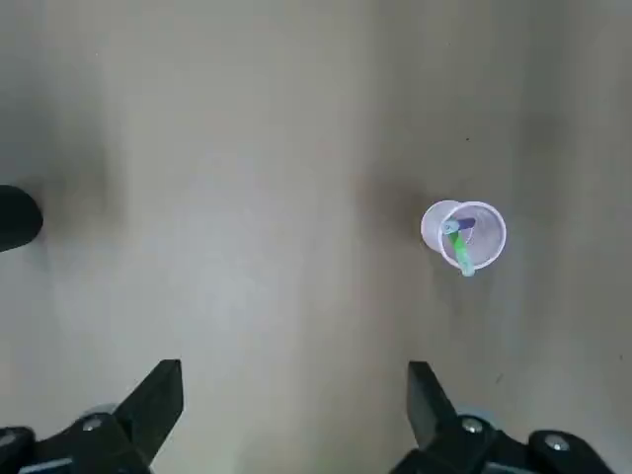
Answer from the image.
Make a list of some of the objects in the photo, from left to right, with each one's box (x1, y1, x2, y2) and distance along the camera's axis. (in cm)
- black cylindrical object: [0, 185, 43, 252]; 53.4 cm
- white plastic cup: [421, 200, 507, 271]; 53.3 cm
- purple marker: [442, 218, 476, 235]; 51.0 cm
- green marker: [448, 232, 475, 276]; 50.3 cm

